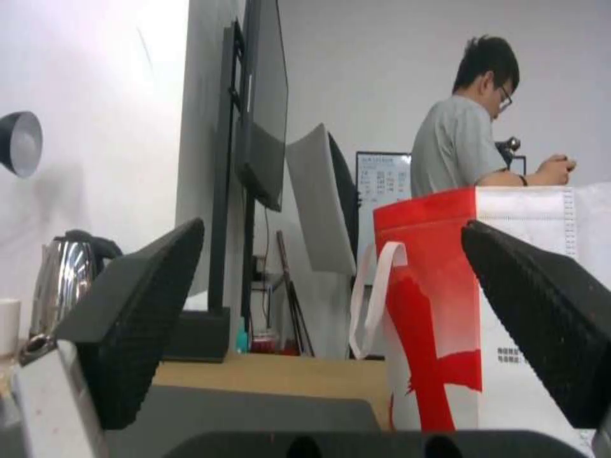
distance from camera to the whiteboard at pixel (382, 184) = 2.8 meters
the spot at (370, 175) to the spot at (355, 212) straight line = 0.9 meters
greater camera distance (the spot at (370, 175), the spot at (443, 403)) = the spot at (370, 175)
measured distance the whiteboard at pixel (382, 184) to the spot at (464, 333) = 2.6 meters
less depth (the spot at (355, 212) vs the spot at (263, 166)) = the spot at (263, 166)
